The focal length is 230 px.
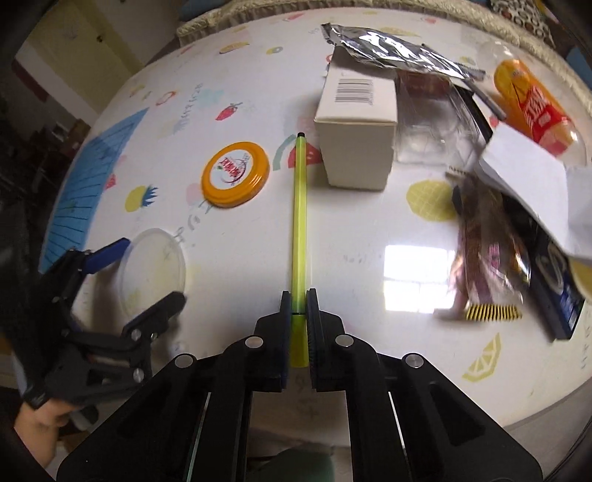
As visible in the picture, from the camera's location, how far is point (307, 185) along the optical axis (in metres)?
0.153

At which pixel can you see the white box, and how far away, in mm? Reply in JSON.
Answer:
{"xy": [357, 123], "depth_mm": 89}

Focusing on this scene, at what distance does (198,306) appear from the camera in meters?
0.146

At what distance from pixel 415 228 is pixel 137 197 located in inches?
10.31

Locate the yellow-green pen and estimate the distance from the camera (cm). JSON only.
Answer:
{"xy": [299, 219], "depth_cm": 14.1}

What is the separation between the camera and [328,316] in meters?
0.097

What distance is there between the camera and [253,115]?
0.630ft

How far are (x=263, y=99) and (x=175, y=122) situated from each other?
0.405 ft

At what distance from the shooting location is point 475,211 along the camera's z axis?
0.385 ft

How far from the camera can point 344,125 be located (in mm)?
93

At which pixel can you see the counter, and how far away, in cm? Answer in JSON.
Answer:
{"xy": [239, 259], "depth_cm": 14.9}

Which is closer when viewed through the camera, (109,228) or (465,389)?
(465,389)

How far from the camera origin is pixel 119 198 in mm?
216

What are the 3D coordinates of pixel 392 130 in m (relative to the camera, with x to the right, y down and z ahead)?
(0.042, -0.049, 0.085)

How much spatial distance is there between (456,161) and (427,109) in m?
0.058

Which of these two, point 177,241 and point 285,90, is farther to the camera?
point 285,90

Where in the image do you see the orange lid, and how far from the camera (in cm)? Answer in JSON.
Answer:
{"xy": [234, 174], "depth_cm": 16.1}

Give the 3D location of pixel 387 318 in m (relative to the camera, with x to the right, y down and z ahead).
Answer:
(0.052, 0.044, 0.117)

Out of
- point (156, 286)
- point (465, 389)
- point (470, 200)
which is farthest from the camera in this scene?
point (156, 286)

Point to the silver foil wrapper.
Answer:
(391, 48)

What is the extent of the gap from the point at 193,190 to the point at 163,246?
0.055 metres

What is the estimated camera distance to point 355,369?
6.2 cm
